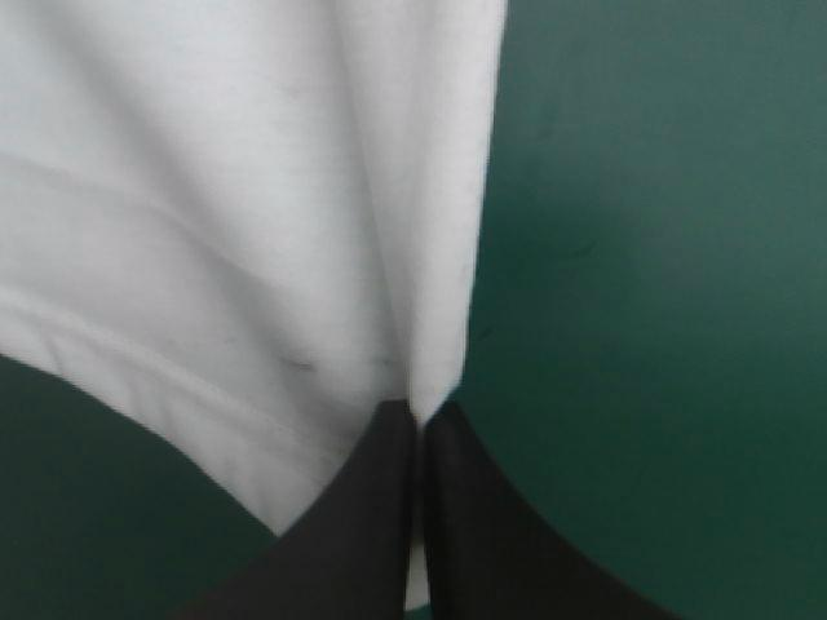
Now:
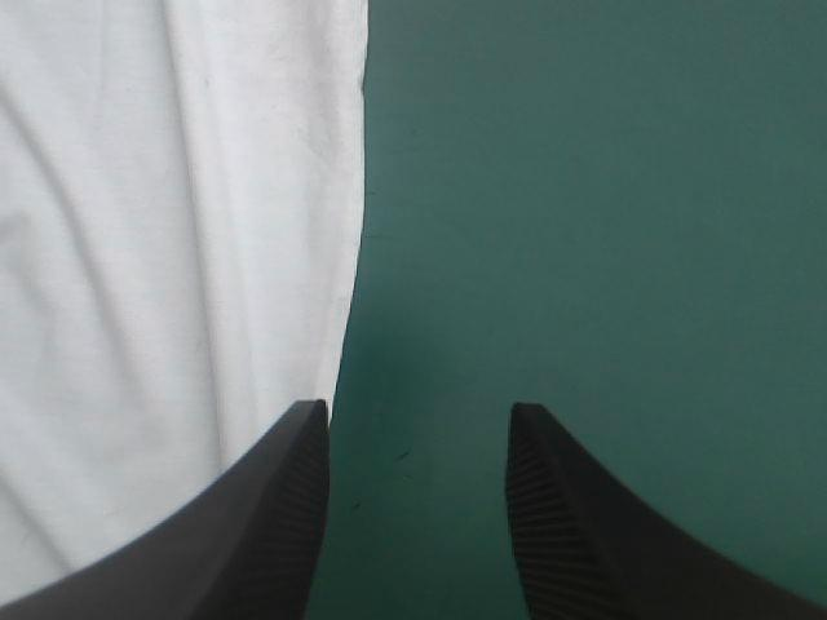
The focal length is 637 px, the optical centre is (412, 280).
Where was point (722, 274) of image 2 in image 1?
out of view
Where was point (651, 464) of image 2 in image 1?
out of view
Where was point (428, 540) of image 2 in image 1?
[610, 396]
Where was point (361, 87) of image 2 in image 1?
out of view
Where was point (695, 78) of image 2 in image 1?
out of view
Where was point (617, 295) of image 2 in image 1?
out of view
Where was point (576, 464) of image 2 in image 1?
on the gripper
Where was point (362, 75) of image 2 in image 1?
out of view
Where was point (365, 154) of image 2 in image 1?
out of view
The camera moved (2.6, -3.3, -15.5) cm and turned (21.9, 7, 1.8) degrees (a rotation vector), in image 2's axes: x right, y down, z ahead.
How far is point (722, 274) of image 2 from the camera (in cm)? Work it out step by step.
Same point in image 1: out of view, so can't triangulate
Estimated depth: about 32.5 cm
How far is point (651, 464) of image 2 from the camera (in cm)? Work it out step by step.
Same point in image 1: out of view, so can't triangulate
Estimated depth: about 31.6 cm
